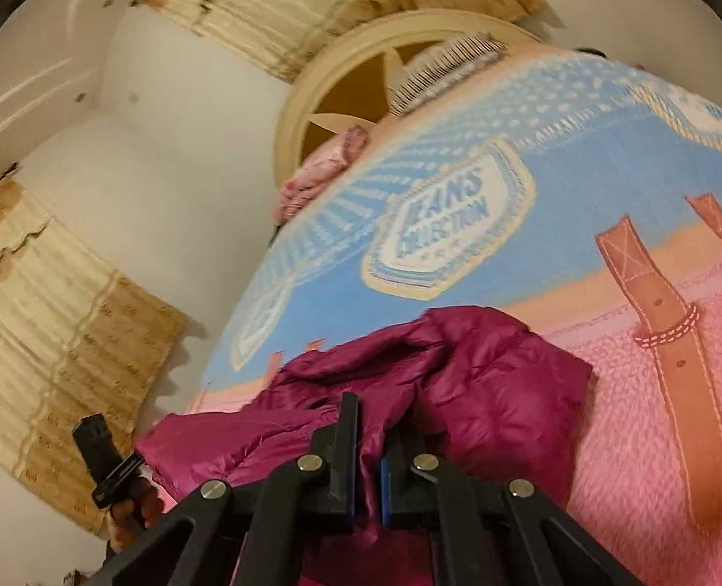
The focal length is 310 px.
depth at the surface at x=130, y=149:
1.75m
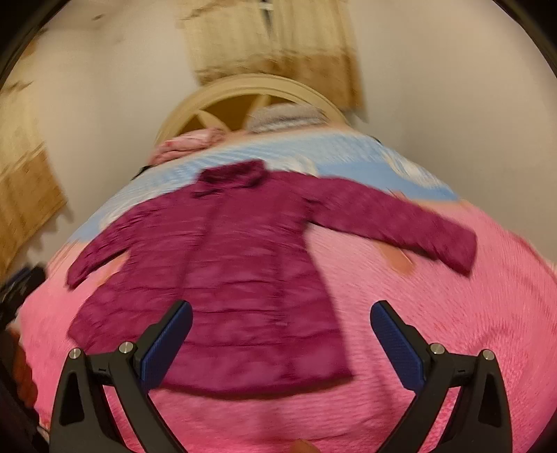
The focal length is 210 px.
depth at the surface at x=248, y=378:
0.18m
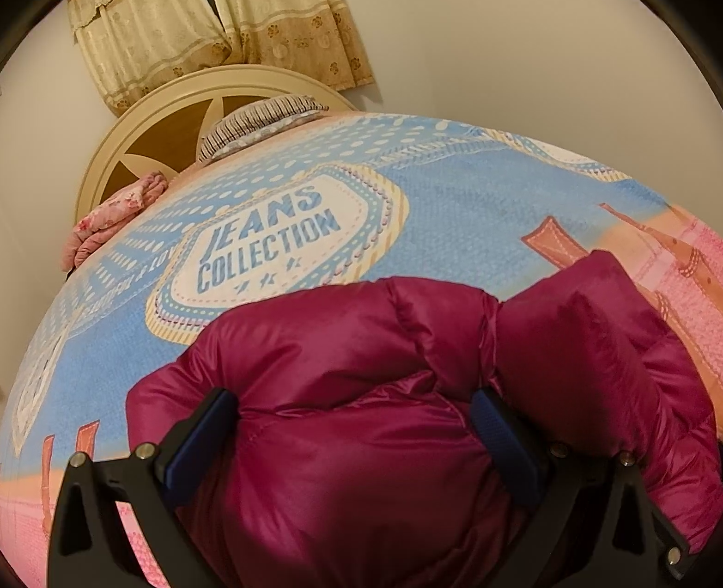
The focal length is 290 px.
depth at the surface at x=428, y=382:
0.11m
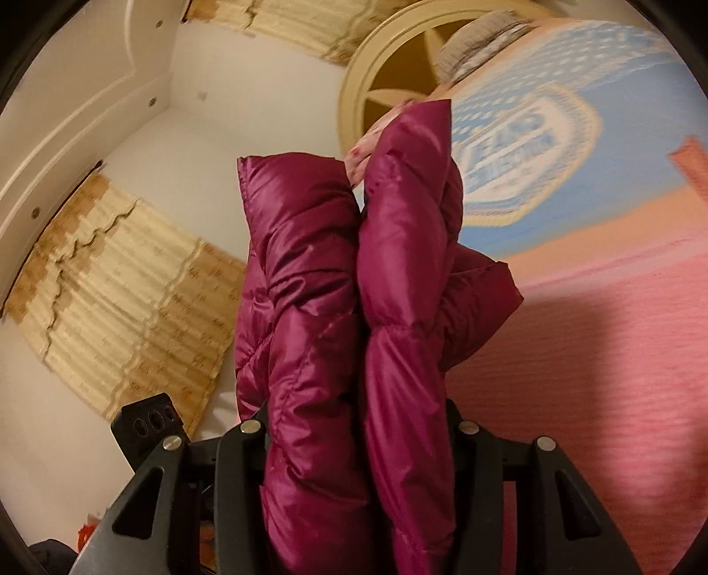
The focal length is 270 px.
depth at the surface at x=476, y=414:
0.17m
